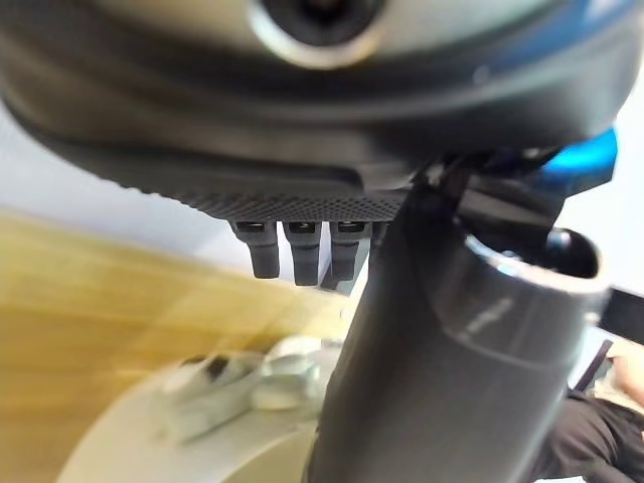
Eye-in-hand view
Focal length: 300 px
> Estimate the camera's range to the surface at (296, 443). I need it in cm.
11.4cm
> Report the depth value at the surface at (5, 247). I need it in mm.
121mm
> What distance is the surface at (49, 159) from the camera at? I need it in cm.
14.7cm
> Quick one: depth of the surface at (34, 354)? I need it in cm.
13.3cm
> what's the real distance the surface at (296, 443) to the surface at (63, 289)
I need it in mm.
125mm
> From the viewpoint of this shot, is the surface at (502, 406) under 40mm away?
no
